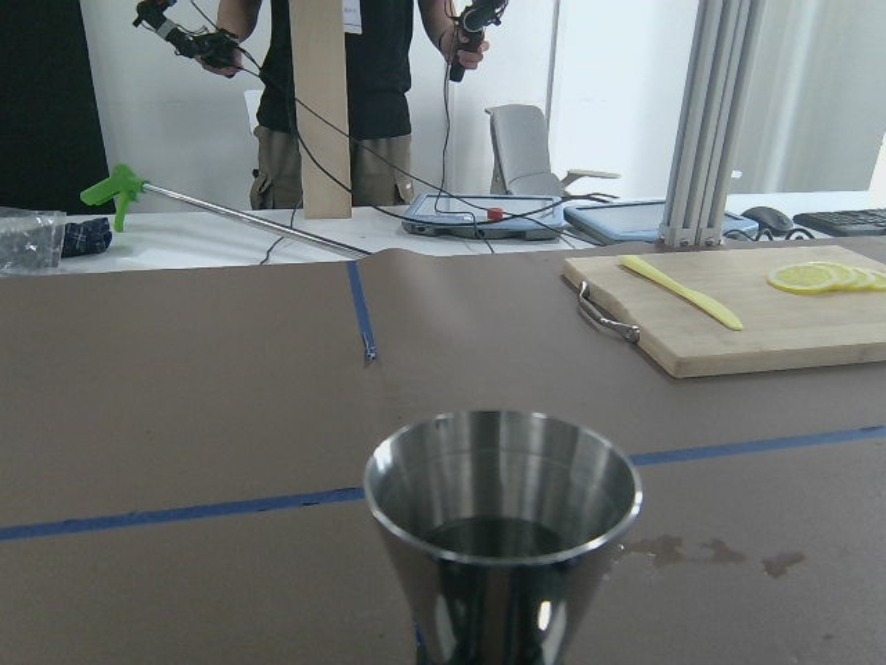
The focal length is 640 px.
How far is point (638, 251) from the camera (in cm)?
72.8
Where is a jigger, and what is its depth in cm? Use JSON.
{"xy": [503, 509], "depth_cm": 21.6}
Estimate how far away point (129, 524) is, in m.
0.32
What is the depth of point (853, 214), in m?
1.31
